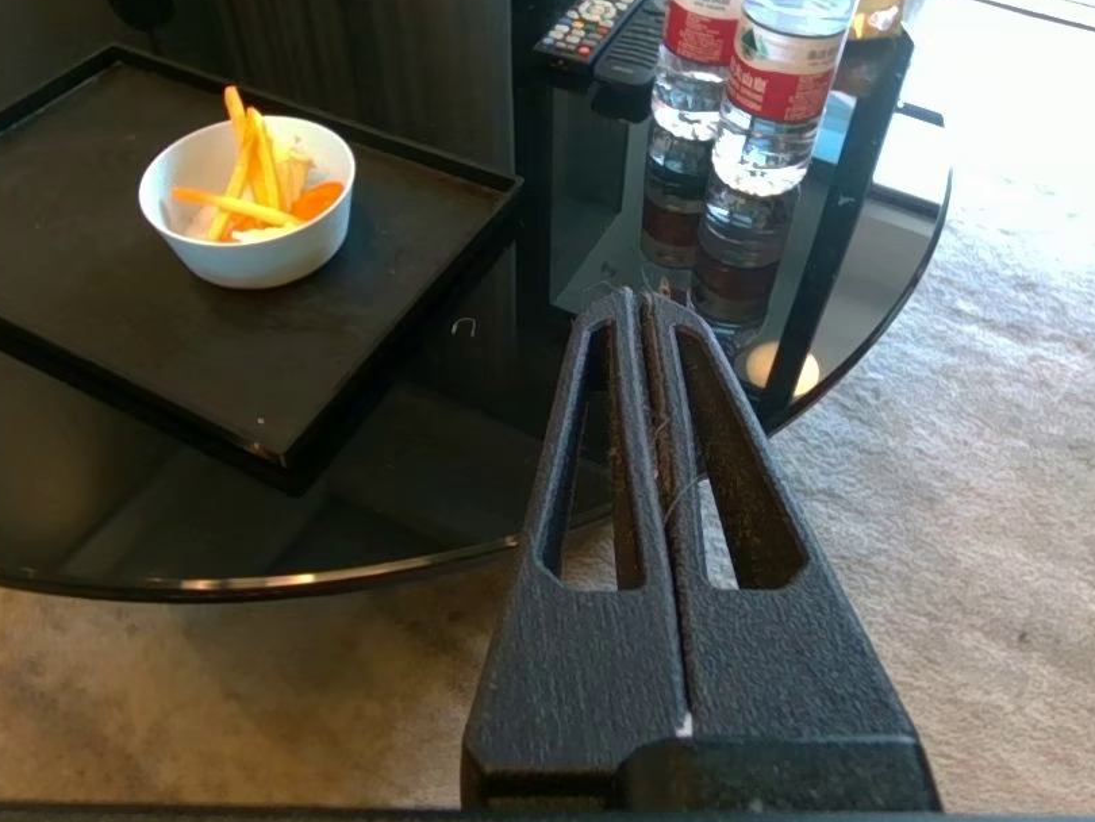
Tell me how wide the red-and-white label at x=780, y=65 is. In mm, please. The real width of the red-and-white label at x=780, y=65 is roughly 61mm.
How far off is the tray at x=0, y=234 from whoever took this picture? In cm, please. The tray at x=0, y=234 appears at a camera distance of 52.7cm.
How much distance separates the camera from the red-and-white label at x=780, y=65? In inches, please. The z-distance from the camera to the red-and-white label at x=780, y=65 is 20.0in.
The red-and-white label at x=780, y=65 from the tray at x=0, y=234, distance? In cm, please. The distance from the red-and-white label at x=780, y=65 to the tray at x=0, y=234 is 48.1cm.
